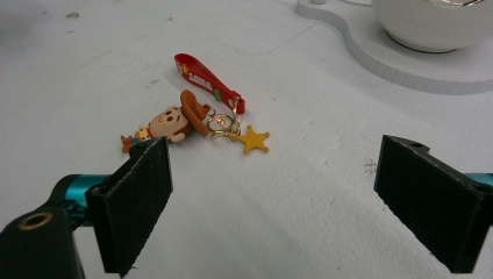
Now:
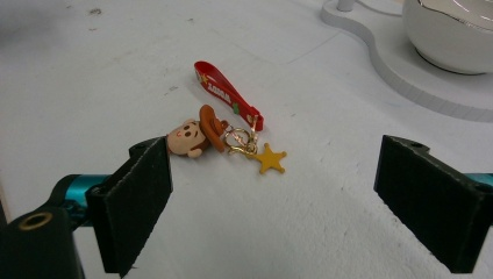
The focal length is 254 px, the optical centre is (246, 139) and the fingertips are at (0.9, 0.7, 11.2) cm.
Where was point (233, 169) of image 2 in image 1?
[217, 151]
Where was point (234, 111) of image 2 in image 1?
[216, 99]
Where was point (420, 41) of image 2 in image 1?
[391, 24]
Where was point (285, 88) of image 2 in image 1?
[265, 75]
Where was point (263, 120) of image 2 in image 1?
[244, 103]
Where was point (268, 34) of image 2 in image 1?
[246, 28]
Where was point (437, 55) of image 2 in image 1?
[408, 36]
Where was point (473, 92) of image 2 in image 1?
[443, 68]
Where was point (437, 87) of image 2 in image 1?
[410, 66]
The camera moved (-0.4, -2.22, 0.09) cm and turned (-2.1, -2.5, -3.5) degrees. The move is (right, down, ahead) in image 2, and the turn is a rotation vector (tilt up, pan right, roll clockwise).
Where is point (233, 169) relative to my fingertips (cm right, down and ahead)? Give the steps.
In image 1: (217, 151)
Lens distortion: small
Corrected for the turn = (217, 151) rotated by (2.1, 2.5, 3.5) degrees = (228, 140)
Parallax in y = 140 - 169 = -29 px
Pixels from centre = 140 - 139 = 1 px
Depth = (focal length * move down - pixels from centre * move ahead) / parallax = (254 * (-2.22) - 1 * 0.09) / (-29) = (-563.88 - 0.09) / (-29) = -563.97 / (-29) = 19.4 cm
Right of the camera = (x - centre x) * depth / focal length = (233 - 246) * 19.4 / 254 = -1.0 cm
Down from the camera = (y - centre y) * depth / focal length = (169 - 139) * 19.4 / 254 = 2.3 cm
Offset = (right, down, depth) - fingertips = (-1.0, 2.3, 19.4) - (0.9, 0.7, 11.2) = (-1.9, 1.6, 8.2) cm
Between the fingers? no
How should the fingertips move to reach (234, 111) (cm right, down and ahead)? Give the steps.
In image 1: (216, 99)
Lens distortion: small
Corrected for the turn = (216, 99) rotated by (2.1, 2.5, 3.5) degrees = (230, 88)
Parallax in y = 88 - 111 = -23 px
Pixels from centre = 88 - 139 = -51 px
Depth = (focal length * move down - pixels from centre * move ahead) / parallax = (254 * (-2.22) - (-51) * 0.09) / (-23) = (-563.88 - (-4.59)) / (-23) = -559.29 / (-23) = 24.3 cm
Right of the camera = (x - centre x) * depth / focal length = (234 - 246) * 24.3 / 254 = -1.1 cm
Down from the camera = (y - centre y) * depth / focal length = (111 - 139) * 24.3 / 254 = -2.7 cm
Offset = (right, down, depth) - fingertips = (-1.1, -2.7, 24.3) - (0.9, 0.7, 11.2) = (-2.0, -3.4, 13.1) cm
Between the fingers? no
